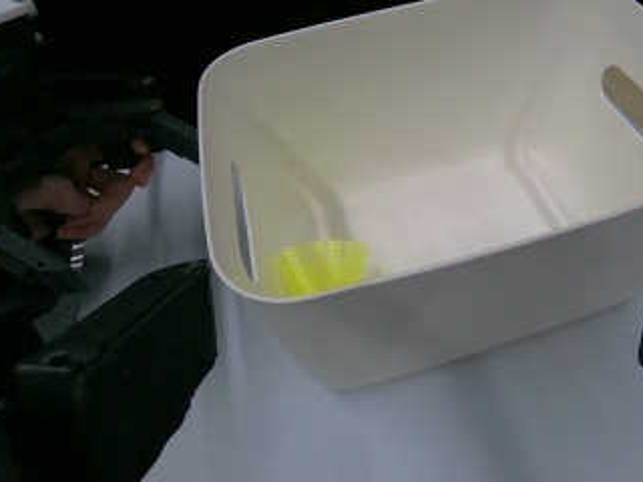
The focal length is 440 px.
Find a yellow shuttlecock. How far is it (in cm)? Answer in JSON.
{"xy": [316, 266], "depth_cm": 28.0}
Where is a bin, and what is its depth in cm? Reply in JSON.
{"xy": [515, 139], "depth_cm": 37.9}
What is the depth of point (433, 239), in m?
0.343
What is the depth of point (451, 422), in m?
0.268
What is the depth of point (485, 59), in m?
0.320
